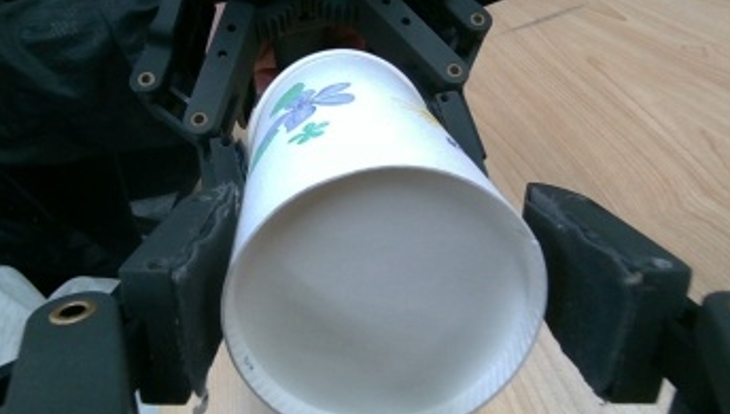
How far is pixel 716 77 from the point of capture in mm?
316

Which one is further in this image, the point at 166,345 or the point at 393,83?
the point at 393,83

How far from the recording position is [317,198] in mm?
70

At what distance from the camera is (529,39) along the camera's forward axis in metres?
0.420

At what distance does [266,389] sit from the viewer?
87 millimetres

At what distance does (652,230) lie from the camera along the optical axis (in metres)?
0.247

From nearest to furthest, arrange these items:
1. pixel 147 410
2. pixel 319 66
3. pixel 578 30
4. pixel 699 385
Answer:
pixel 699 385 < pixel 319 66 < pixel 147 410 < pixel 578 30

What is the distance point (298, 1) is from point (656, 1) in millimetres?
386

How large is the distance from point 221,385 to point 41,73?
224 millimetres

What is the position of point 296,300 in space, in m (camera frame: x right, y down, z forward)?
(-0.013, 0.017, 0.085)

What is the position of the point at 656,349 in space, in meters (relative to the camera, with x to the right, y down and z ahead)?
(0.043, 0.021, 0.071)

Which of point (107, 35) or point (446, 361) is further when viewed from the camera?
point (107, 35)

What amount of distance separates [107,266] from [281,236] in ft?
1.158

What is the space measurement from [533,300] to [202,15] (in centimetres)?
15.3

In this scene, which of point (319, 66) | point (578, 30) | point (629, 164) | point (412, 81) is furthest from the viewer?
point (578, 30)

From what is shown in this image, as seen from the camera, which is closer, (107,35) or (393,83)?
(393,83)

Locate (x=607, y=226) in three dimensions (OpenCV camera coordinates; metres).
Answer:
(0.040, 0.003, 0.079)

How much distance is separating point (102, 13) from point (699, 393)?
1.079 feet

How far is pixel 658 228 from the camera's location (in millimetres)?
247

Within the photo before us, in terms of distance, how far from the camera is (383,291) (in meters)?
0.087

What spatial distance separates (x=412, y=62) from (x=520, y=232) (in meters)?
0.096

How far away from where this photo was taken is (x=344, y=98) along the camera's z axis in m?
0.090

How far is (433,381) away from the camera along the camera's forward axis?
0.092 meters
